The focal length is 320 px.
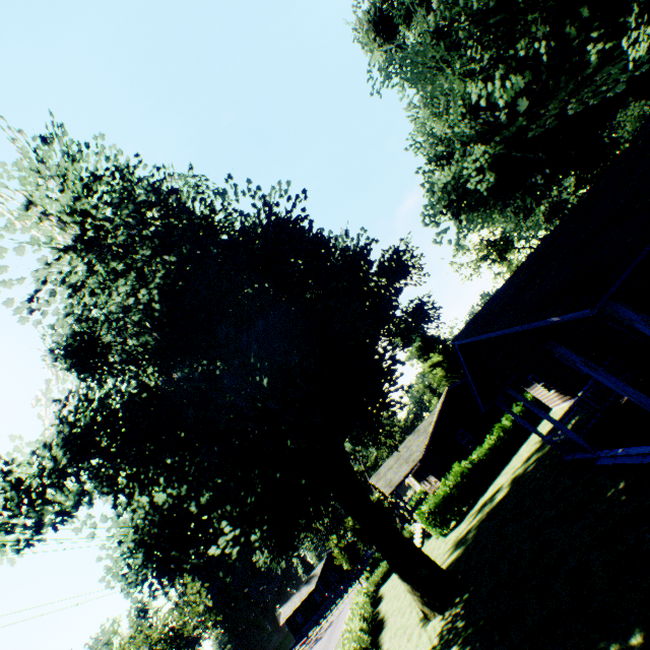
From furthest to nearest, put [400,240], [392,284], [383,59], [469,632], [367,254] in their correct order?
1. [383,59]
2. [392,284]
3. [400,240]
4. [367,254]
5. [469,632]

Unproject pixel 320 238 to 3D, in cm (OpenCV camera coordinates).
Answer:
(-30, -567, 2120)

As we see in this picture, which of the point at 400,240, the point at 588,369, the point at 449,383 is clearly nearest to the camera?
the point at 588,369

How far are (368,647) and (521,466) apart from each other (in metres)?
12.5

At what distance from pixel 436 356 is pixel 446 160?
2685 centimetres

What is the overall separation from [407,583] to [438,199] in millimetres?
21444

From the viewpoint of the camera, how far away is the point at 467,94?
2033 cm

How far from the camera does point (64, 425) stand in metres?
10.3

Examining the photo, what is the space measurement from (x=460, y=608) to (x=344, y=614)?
33.9 meters

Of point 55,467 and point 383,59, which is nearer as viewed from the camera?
point 55,467

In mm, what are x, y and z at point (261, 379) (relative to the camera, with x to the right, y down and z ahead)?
(-2068, 1770, 10586)

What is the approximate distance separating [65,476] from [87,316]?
491 cm

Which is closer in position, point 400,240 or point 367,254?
point 367,254

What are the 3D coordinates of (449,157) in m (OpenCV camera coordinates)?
(8.68, -11.65, 22.67)

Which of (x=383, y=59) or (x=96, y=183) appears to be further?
(x=383, y=59)

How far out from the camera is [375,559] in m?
41.9

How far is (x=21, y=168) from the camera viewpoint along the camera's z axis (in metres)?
8.17

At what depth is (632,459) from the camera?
9.12 meters

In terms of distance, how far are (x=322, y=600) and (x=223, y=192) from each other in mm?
79490

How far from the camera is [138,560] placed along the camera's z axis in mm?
12969

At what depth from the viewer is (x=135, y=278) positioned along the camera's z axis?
13.1 m

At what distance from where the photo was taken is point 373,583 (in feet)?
99.9

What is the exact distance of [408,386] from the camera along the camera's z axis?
12711mm
